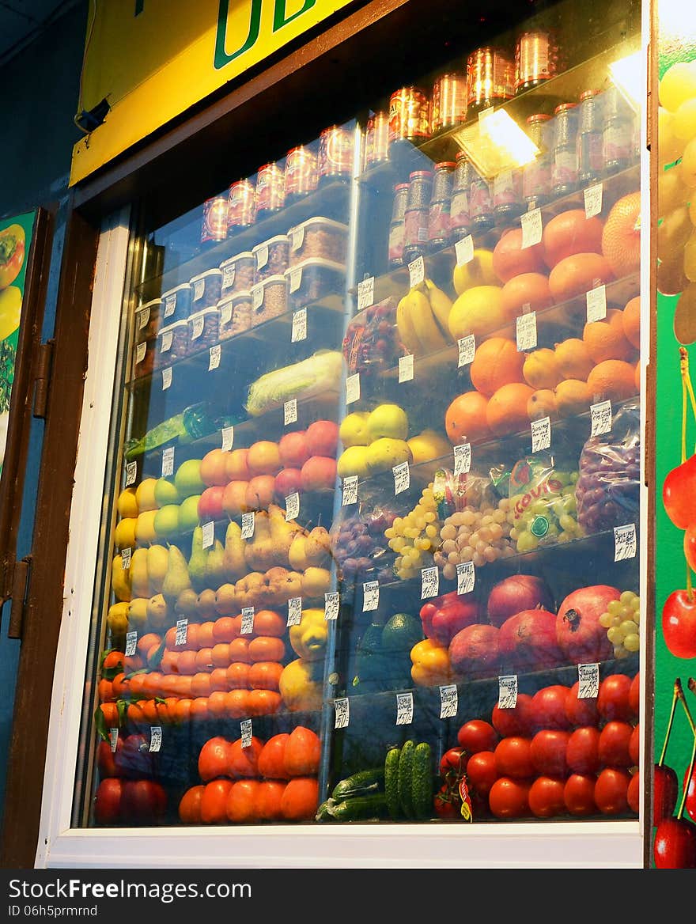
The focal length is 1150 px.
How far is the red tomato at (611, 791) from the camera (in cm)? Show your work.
Edge pixels: (611, 768), (611, 815)
Real size ≈ 9.5 cm
Apparent size = 815 - 768 = 47 px
Distance from the camera = focal length × real size / apparent size = 1150 × 9.5 / 47 = 232.4 cm
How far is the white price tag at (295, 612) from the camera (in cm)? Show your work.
Edge pixels: (295, 597), (293, 626)
Real size ≈ 7.9 cm
Apparent size = √((295 - 293)² + (626 - 597)²) = 29 px
Distance from the camera = focal length × real size / apparent size = 1150 × 7.9 / 29 = 313.3 cm
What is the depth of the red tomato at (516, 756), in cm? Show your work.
Edge pixels: (514, 737), (514, 779)
Real size ≈ 9.3 cm
Apparent size = 779 - 737 = 42 px
Distance from the camera = focal length × real size / apparent size = 1150 × 9.3 / 42 = 254.6 cm
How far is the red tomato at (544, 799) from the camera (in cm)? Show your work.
Edge pixels: (546, 777), (546, 818)
Real size ≈ 8.7 cm
Apparent size = 818 - 777 = 41 px
Distance from the camera = focal length × real size / apparent size = 1150 × 8.7 / 41 = 244.0 cm
